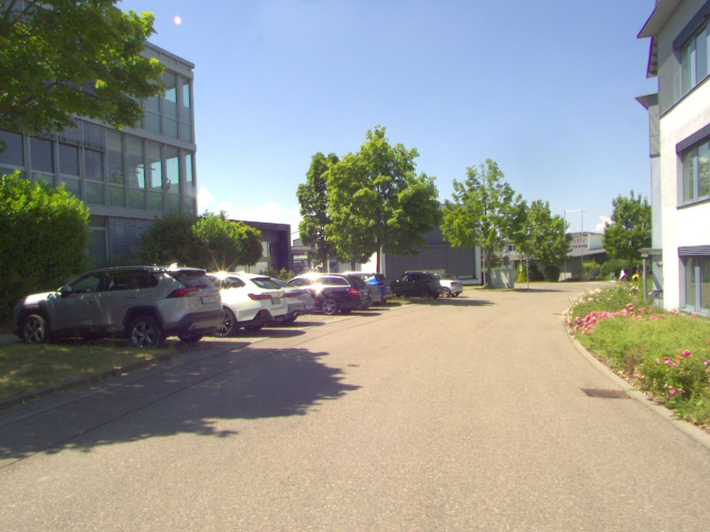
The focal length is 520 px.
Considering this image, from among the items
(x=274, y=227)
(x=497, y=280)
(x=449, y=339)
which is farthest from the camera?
(x=274, y=227)

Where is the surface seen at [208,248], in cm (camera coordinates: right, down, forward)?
(-601, -70, 2072)

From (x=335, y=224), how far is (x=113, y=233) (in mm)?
12222

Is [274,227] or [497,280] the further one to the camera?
[274,227]

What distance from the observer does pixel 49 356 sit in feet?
26.4

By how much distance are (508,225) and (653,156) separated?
13870mm

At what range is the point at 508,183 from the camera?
134 feet

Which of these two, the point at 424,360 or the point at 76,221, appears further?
the point at 76,221

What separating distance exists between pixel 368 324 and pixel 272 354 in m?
6.57

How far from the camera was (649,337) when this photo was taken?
8.70m

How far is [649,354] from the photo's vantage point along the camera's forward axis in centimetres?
741

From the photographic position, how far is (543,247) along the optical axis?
61.6 metres

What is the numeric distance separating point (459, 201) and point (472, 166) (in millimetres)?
2856

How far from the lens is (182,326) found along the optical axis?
947cm

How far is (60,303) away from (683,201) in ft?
60.7

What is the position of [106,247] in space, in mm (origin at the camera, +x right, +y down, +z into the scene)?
(-10486, -754, 20930)

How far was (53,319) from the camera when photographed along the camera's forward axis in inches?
394

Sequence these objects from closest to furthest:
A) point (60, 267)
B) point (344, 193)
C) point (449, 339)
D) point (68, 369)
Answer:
point (68, 369) → point (449, 339) → point (60, 267) → point (344, 193)

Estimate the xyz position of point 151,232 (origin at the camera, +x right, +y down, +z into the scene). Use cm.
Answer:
(-831, -132, 2044)

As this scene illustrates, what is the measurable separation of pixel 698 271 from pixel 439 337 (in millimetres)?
9398

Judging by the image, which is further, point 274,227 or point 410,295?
point 274,227

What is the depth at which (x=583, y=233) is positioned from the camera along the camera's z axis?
63.8 meters

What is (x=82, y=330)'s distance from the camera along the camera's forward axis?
9905 mm
